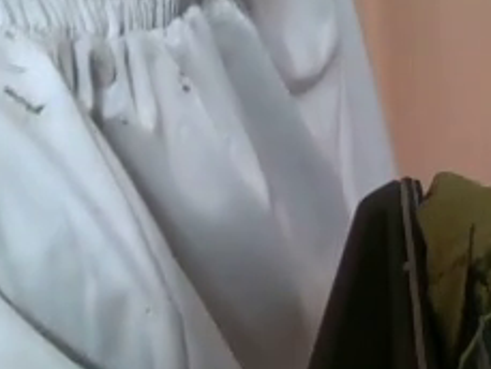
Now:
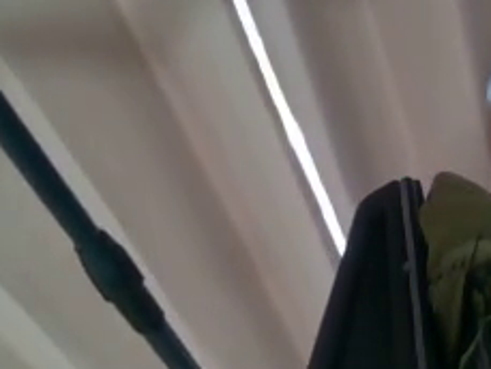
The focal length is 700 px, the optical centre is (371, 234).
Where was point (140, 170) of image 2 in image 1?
out of view
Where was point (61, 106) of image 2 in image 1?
out of view
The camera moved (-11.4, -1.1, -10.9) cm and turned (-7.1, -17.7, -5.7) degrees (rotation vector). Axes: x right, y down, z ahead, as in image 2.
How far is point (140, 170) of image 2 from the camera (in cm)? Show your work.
Match in image 1: out of view, so can't triangulate
Estimated depth: about 69.0 cm
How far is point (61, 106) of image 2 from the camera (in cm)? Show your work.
Match in image 1: out of view, so can't triangulate
Estimated depth: about 62.1 cm
